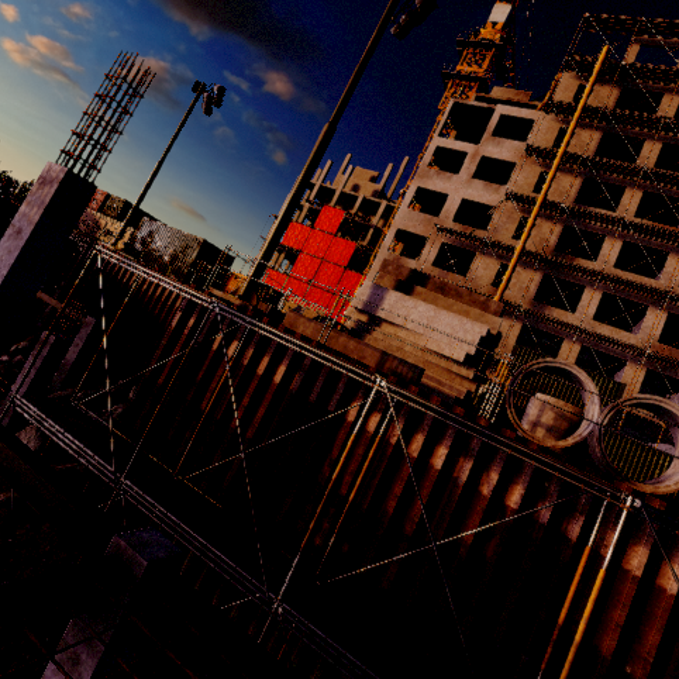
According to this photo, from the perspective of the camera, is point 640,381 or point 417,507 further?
point 640,381

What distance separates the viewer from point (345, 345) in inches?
454

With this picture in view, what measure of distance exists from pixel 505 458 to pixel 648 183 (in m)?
31.7

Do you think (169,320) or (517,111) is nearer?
(169,320)

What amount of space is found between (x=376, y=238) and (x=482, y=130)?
99.9 feet

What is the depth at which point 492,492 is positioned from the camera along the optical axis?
8317 millimetres

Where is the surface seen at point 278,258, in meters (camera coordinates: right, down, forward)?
(-10.15, -13.65, 75.05)

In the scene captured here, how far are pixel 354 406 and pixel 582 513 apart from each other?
454cm

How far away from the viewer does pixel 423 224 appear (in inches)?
1411

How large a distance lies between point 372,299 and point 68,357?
15.2 metres

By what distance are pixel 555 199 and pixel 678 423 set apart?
28646mm

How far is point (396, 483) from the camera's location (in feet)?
29.6

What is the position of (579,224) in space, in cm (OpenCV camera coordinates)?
(1740, -834, 3132)

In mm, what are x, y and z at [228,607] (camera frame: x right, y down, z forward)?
(-2270, 5526, 9867)

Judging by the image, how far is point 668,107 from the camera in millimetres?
29025

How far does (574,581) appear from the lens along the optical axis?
24.5 ft

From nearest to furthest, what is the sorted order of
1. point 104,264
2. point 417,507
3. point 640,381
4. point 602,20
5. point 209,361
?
point 417,507
point 209,361
point 104,264
point 640,381
point 602,20

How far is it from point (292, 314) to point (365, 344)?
7.56 feet

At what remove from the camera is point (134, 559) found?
5.55 m

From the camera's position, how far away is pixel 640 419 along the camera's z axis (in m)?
26.7

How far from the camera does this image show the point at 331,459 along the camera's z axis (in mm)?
9568

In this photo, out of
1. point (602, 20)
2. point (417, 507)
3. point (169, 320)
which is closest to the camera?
point (417, 507)

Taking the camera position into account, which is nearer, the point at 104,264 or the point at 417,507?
the point at 417,507
